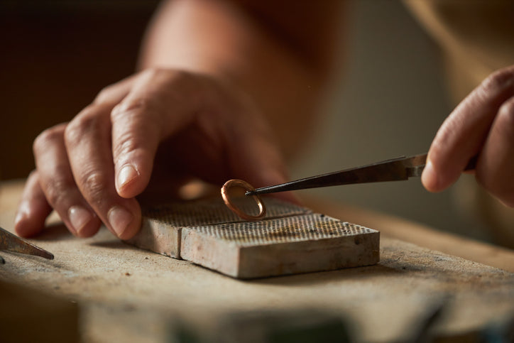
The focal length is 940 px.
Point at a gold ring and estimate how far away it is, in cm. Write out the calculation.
Location: (233, 207)
Edges: (224, 184), (262, 216)
Span in pixels = √((262 - 224)² + (216 - 184)²) = 50 px
Actual span ≈ 2.3 cm
Depth = focal length × actual span / span in pixels = 940 × 2.3 / 50 = 43.2 cm
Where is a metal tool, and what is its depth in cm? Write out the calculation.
Location: (360, 175)
Edges: (245, 194), (475, 158)
Span in pixels = √((475 - 245)² + (194 - 158)²) = 233 px
Actual span ≈ 10.2 cm
Depth = focal length × actual span / span in pixels = 940 × 10.2 / 233 = 41.2 cm
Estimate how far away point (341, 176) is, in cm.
41.1
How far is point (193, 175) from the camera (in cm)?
59.2
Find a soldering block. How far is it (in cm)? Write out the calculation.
Location: (258, 238)
Edges: (132, 238), (377, 247)
Span in pixels = √((377 - 132)² + (247 - 238)²) = 245 px
Actual span ≈ 10.5 cm
Depth = focal length × actual span / span in pixels = 940 × 10.5 / 245 = 40.3 cm
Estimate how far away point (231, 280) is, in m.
0.380
